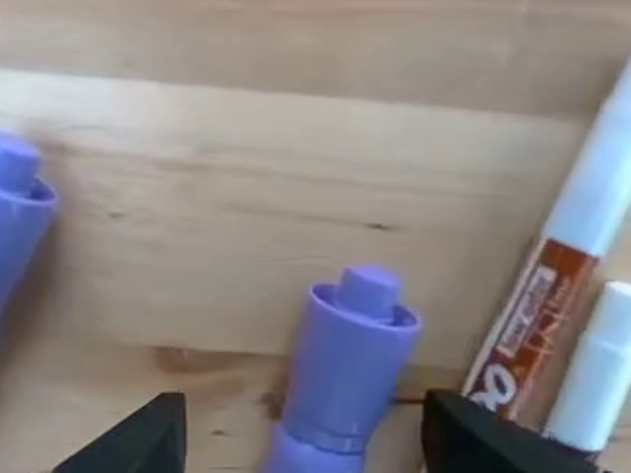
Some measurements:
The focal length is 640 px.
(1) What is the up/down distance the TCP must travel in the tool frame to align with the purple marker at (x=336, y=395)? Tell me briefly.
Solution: Approximately 0.3 in up.
